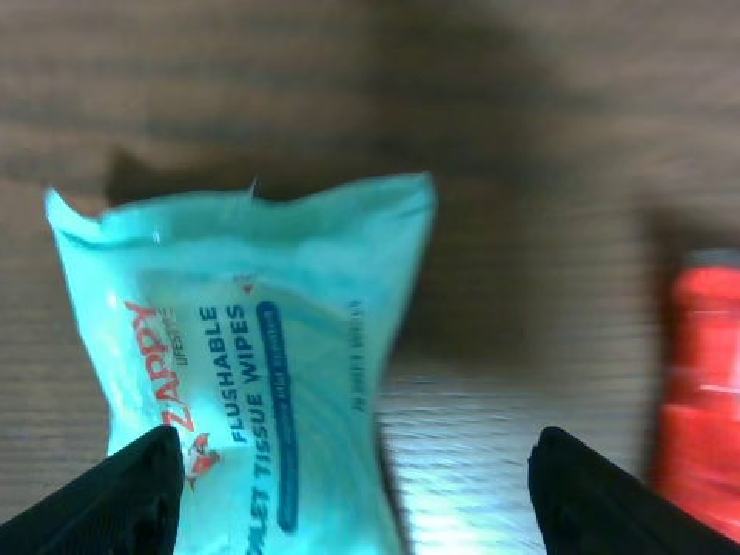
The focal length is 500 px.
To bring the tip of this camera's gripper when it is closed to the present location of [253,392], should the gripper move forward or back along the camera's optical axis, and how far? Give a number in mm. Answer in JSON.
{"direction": "forward", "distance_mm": 20}

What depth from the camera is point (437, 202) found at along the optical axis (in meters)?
0.127

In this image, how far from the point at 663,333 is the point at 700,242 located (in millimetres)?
24

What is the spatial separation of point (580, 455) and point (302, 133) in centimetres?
9.4

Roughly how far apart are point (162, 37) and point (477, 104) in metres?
0.082

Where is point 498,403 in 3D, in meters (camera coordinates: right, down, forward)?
(0.033, 0.032, 0.129)

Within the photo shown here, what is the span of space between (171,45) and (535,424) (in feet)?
0.442

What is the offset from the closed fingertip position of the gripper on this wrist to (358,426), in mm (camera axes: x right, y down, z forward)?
(1, 2, 27)

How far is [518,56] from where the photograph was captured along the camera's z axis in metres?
0.125

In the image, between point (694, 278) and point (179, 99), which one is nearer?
point (694, 278)

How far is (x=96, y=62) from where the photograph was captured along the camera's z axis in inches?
4.99

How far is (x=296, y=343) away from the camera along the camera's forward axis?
0.117 meters

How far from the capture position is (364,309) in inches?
4.83

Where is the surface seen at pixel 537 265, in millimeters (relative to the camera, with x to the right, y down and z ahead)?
(42, -3, 127)

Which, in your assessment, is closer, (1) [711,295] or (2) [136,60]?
(1) [711,295]

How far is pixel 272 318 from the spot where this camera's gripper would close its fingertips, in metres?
0.037

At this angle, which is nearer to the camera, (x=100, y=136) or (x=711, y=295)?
(x=711, y=295)

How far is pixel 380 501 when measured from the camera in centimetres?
12.6

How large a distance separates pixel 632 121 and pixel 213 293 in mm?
110

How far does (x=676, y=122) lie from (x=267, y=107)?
4.00 inches

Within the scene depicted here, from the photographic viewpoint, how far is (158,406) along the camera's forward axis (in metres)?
0.115

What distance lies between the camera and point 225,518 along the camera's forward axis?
0.114 m

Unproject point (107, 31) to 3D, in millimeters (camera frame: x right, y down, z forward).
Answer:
(-68, -64, 126)

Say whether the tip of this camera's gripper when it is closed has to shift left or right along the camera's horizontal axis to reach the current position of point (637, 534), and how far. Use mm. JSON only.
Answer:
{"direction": "right", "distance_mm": 36}

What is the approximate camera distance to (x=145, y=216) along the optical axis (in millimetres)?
123
